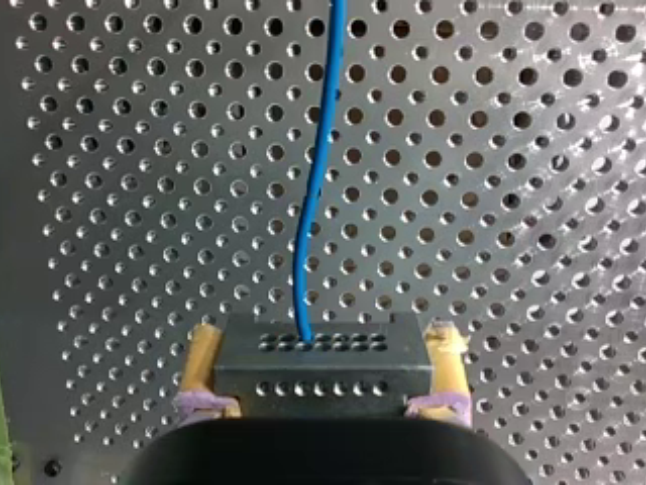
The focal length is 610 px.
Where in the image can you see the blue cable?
(315,182)

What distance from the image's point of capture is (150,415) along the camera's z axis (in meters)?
0.377

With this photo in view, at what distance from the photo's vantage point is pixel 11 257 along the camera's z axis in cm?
35.2

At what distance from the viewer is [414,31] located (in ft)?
0.947

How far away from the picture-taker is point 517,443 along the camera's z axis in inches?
14.01

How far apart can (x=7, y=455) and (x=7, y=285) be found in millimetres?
124

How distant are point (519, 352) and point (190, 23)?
0.801 ft

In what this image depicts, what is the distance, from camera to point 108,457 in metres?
0.392

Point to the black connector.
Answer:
[313, 384]

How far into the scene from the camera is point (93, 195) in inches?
13.13

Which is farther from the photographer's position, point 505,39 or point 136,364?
point 136,364

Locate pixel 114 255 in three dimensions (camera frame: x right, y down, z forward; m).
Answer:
(-0.119, 0.007, 0.344)

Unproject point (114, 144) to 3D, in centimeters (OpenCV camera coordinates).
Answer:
(-11.1, -5.2, 32.3)

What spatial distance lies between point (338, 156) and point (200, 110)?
0.248 feet

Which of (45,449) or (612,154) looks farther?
(45,449)

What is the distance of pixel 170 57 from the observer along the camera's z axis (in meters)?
0.306

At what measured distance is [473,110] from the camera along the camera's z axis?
29.8 centimetres

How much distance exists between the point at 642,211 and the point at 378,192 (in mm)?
131
